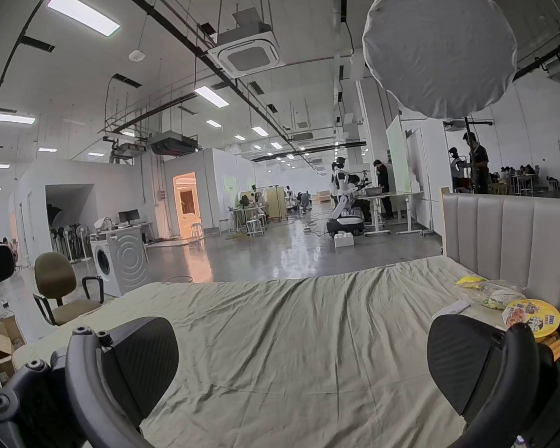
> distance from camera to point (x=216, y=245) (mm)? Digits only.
5524
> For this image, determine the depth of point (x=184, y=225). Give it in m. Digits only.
7.641
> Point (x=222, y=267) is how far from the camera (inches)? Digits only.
140.4
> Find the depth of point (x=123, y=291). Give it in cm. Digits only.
228.5
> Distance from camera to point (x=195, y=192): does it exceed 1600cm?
No.
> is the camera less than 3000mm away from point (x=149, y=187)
No.
